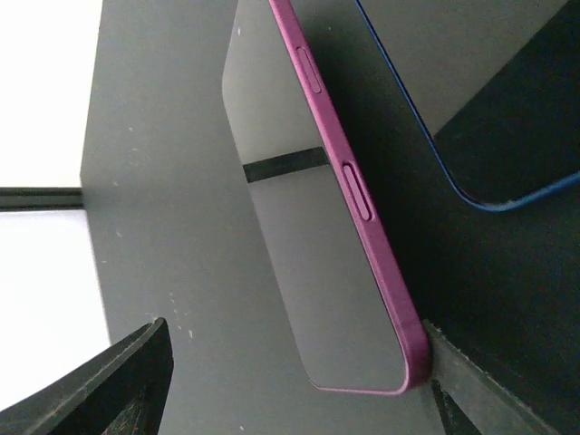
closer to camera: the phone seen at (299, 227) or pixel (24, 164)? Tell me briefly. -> The phone seen at (299, 227), it seems.
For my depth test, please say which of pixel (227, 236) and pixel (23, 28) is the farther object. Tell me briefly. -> Pixel (23, 28) is the more distant one.
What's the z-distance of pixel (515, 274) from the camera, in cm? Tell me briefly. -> The depth is 8.5 centimeters.
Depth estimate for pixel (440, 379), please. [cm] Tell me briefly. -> The depth is 7.9 centimeters.
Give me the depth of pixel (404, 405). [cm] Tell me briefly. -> Somewhere near 11.2 centimeters.
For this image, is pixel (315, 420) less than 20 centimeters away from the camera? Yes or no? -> Yes.
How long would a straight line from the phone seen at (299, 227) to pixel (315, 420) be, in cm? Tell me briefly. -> The distance is about 8.6 centimeters.
